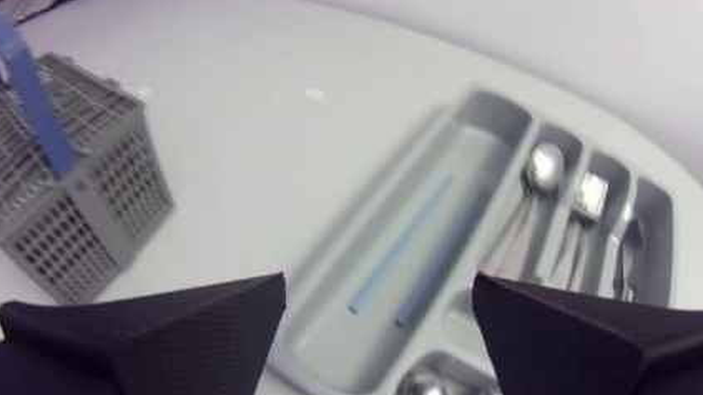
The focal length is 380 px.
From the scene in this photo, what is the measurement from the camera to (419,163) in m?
0.331

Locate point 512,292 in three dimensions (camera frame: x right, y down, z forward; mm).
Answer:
(39, 24, 84)

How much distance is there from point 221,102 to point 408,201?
0.840ft

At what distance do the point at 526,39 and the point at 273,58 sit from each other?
1.312 ft

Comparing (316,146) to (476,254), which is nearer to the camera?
(476,254)

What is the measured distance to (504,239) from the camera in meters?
0.324

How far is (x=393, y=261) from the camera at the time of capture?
0.307 meters

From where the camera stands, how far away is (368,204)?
0.938ft

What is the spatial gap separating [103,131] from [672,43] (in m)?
0.713

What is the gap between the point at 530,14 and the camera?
1.632ft

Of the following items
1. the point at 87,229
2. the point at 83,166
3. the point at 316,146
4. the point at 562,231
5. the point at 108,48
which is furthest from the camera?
the point at 108,48

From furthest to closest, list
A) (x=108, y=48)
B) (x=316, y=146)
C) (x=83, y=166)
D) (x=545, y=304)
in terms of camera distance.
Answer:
(x=108, y=48) → (x=316, y=146) → (x=83, y=166) → (x=545, y=304)

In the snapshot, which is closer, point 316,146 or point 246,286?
point 246,286

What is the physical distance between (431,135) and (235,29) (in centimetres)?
41.2

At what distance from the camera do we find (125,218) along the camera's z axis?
0.254 meters

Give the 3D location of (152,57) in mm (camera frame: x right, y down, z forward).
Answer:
(-311, -211, 495)

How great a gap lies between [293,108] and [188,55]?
0.714 ft

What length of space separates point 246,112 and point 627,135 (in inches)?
21.94

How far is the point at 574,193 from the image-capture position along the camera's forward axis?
1.071 ft

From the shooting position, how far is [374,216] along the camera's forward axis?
28.9 cm

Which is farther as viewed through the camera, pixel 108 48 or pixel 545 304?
pixel 108 48

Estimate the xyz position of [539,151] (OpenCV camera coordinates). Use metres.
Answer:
(0.205, -0.049, 0.376)

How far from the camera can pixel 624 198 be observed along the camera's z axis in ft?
1.046
